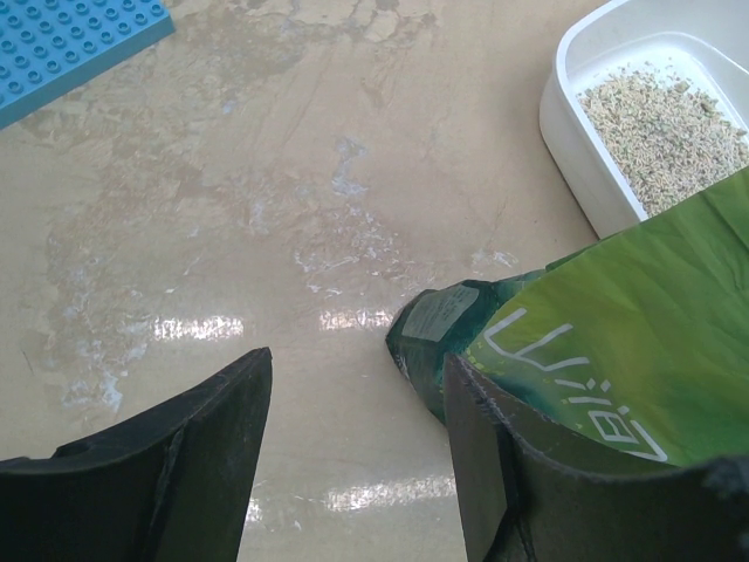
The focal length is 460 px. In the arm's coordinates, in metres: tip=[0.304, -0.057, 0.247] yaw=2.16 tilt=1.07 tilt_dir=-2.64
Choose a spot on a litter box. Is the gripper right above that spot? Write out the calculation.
Litter box: pixel (571, 150)
Spot straight below the gripper: (323, 376)
Offset right in the picture ≈ 0.210 m
Offset up in the picture ≈ 0.196 m
Picture right, in the arm's axes = (cos(yaw), sin(yaw)) = (cos(2.16), sin(2.16)) = (-0.556, 0.831)
Picture up, in the arm's axes = (-sin(yaw), cos(yaw)) = (-0.831, -0.556)
Move = offset right × picture right + offset up × picture up = 0.210 × (-0.556, 0.831) + 0.196 × (-0.831, -0.556) = (-0.280, 0.066) m
Target = tip + move = (0.304, -0.057) + (-0.280, 0.066) = (0.024, 0.009) m
Length of the move = √((-0.280)² + 0.066²) = 0.288 m
Lined up (within 0.02 m)? 0.288 ≥ 0.02, so no
